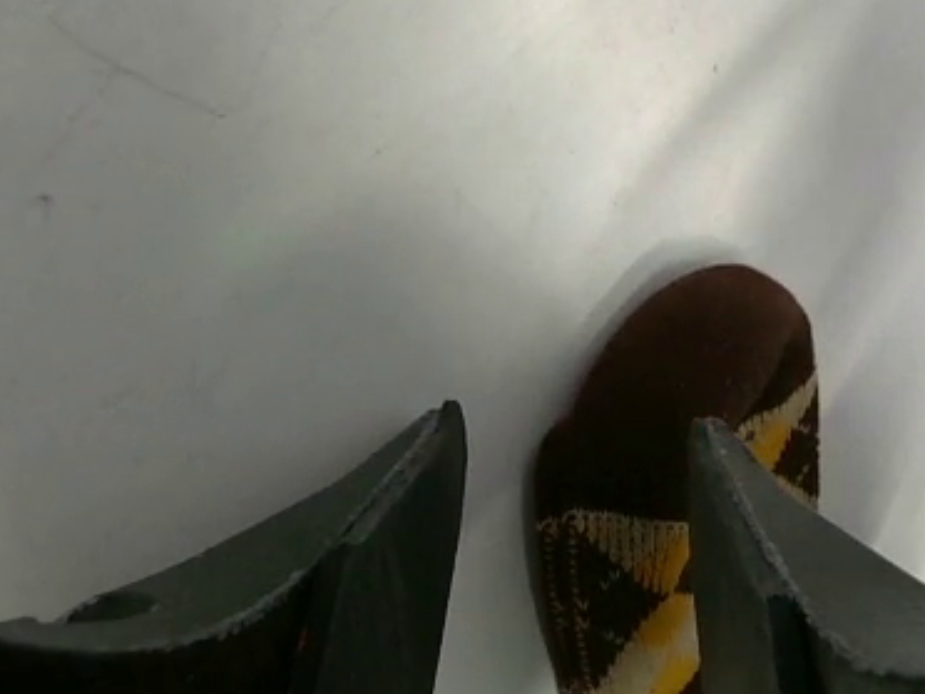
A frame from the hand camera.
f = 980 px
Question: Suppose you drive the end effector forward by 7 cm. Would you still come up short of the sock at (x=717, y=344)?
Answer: No.

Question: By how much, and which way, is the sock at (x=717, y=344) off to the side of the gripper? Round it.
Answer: 1 in right.

